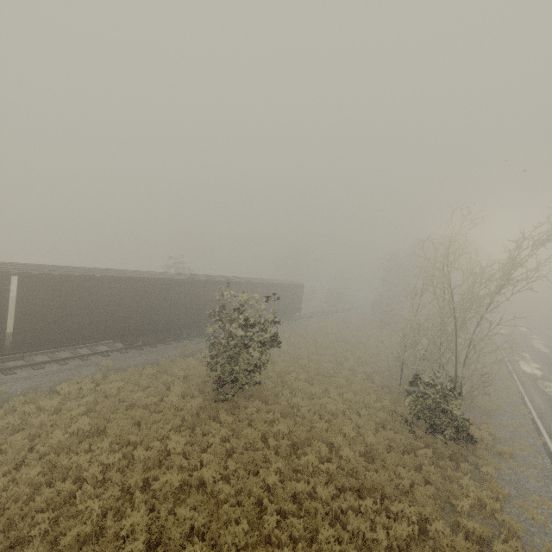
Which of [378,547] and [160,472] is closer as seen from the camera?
[378,547]

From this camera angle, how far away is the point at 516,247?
43.8 ft

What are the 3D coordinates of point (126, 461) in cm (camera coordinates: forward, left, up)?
(874, 474, -589)

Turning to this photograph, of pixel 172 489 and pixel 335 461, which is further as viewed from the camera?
pixel 335 461

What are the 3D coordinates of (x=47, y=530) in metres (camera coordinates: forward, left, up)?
(6.53, 5.42, -6.03)

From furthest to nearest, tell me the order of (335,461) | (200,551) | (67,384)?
(67,384) → (335,461) → (200,551)

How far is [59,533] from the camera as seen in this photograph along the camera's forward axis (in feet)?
20.5

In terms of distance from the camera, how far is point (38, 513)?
6.57 metres

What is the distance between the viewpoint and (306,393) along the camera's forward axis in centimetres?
1521

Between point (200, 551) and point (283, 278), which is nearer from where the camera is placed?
point (200, 551)

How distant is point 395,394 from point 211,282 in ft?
47.8

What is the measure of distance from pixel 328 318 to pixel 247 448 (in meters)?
31.8

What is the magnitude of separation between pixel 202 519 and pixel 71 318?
1156cm

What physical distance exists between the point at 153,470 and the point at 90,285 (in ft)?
32.8

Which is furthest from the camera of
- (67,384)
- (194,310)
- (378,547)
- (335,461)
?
(194,310)

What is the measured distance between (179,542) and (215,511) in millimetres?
1512

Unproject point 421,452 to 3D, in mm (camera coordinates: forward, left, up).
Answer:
(10648, -5607, -6805)

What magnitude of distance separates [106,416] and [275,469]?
702 cm

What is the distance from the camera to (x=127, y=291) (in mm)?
16094

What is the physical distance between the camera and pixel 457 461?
429 inches

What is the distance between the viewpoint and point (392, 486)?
8.63m

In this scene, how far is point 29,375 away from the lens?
507 inches
